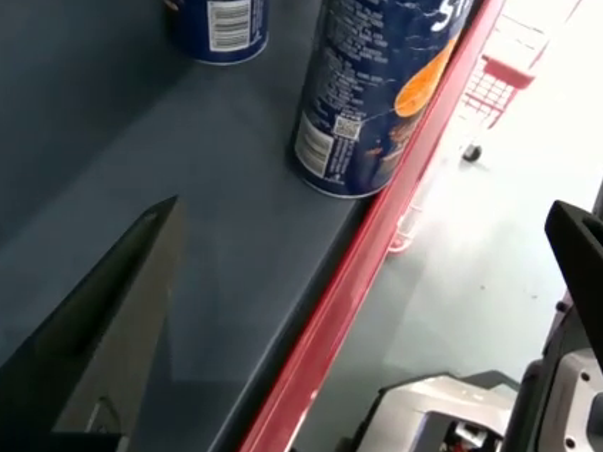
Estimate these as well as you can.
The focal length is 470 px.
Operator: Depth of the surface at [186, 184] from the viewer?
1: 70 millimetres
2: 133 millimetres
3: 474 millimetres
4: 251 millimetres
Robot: 4
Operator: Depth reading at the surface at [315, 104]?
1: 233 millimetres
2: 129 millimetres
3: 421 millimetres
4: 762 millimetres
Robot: 1
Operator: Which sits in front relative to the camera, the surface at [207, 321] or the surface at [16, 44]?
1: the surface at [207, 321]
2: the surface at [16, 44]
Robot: 1
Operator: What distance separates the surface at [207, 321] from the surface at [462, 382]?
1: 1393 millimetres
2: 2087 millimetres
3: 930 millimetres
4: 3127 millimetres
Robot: 3
